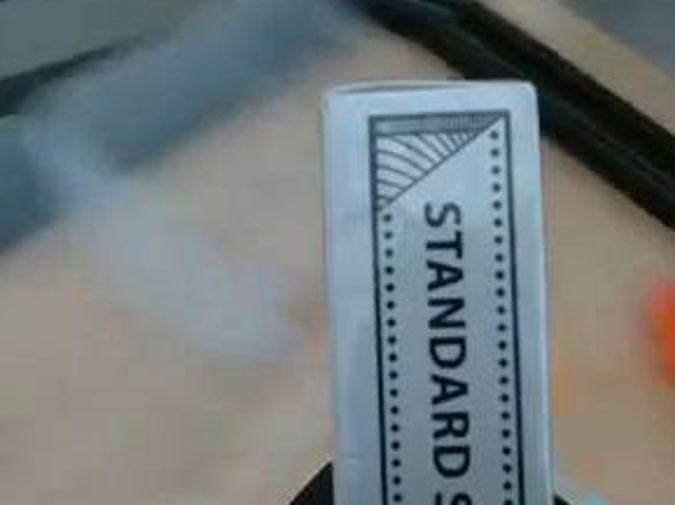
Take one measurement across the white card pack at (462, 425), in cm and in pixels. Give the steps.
Actual span ≈ 1.8 cm
Opposite edges: (336, 431), (546, 422)
Apparent span = √((546 - 336)² + (431 - 422)²) = 210 px
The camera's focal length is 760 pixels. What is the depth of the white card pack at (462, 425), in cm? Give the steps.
Depth = focal length × actual span / apparent span = 760 × 1.8 / 210 = 6.5 cm
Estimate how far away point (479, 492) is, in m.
0.07
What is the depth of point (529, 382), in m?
0.07
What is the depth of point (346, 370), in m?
0.07
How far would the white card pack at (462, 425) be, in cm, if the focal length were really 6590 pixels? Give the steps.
Depth = focal length × actual span / apparent span = 6590 × 1.8 / 210 = 56.5 cm
